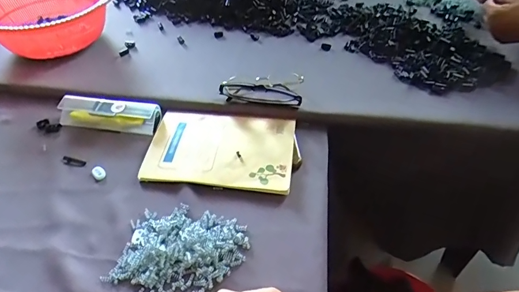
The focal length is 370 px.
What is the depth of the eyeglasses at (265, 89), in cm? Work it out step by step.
Opposite edges: (219, 89), (301, 97)
True size ~ 13.4 cm
Apparent size = sqrt((301 - 219)**2 + (97 - 89)**2) = 82 px
Depth = focal length * true size / apparent size = 370 * 13.4 / 82 = 60.5 cm
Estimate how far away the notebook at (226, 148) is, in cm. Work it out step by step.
Opposite edges: (149, 145), (292, 159)
True size ~ 21.0 cm
Apparent size = sqrt((292 - 149)**2 + (159 - 145)**2) = 144 px
Depth = focal length * true size / apparent size = 370 * 21.0 / 144 = 54.0 cm
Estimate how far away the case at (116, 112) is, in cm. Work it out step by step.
Opposite edges: (57, 108), (161, 120)
True size ~ 16.3 cm
Apparent size = sqrt((161 - 57)**2 + (120 - 108)**2) = 105 px
Depth = focal length * true size / apparent size = 370 * 16.3 / 105 = 57.4 cm
